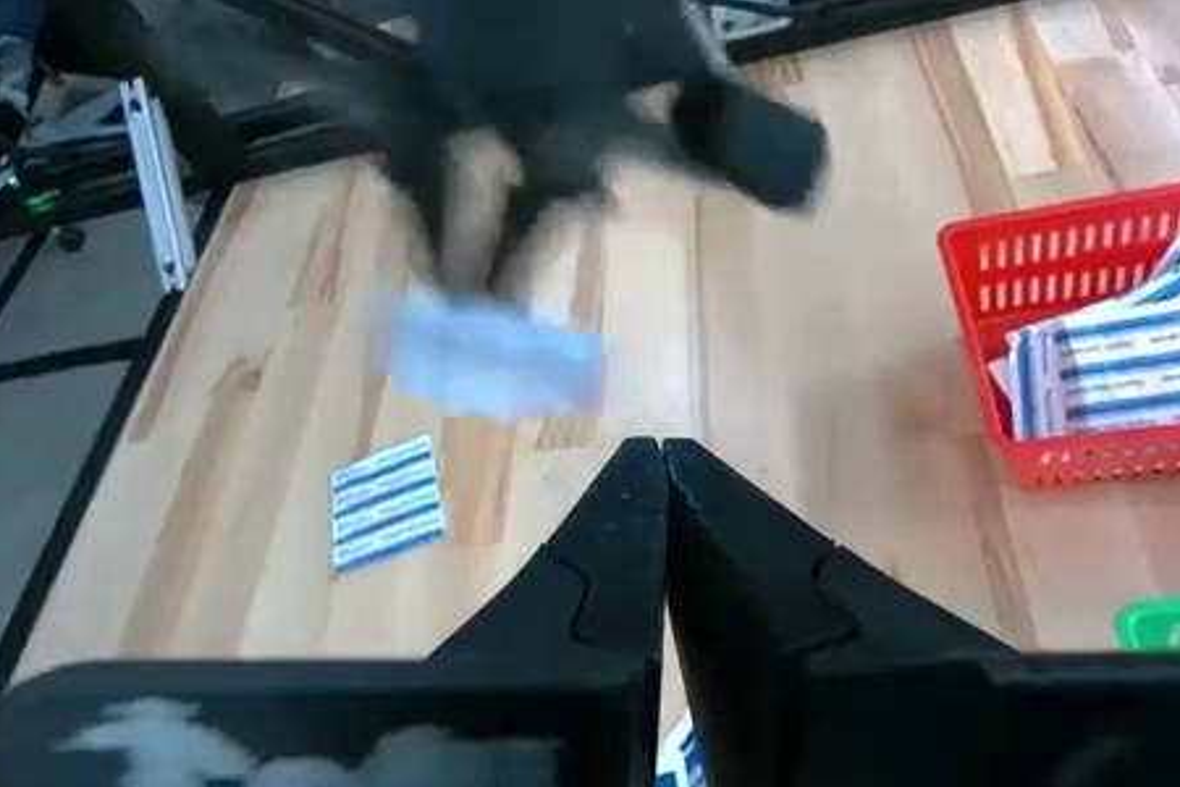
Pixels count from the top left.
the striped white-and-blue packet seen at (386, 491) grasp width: 61 mm.
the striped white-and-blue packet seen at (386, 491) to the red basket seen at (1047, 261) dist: 335 mm.
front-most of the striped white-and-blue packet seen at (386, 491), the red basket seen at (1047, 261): The red basket.
